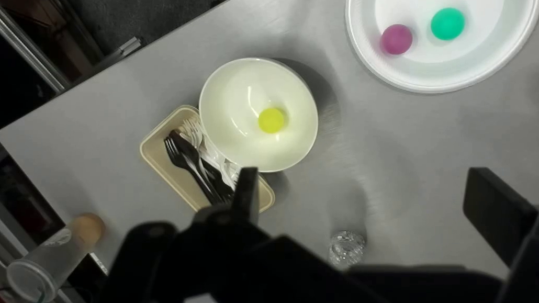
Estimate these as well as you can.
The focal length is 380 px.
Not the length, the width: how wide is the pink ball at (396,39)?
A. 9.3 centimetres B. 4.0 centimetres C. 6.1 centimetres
B.
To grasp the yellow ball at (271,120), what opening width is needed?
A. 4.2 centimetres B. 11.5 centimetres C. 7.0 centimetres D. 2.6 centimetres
A.
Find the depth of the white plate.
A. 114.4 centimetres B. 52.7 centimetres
B.
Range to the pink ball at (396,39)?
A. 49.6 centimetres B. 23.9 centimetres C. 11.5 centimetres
A.
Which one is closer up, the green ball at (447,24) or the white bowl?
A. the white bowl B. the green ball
B.
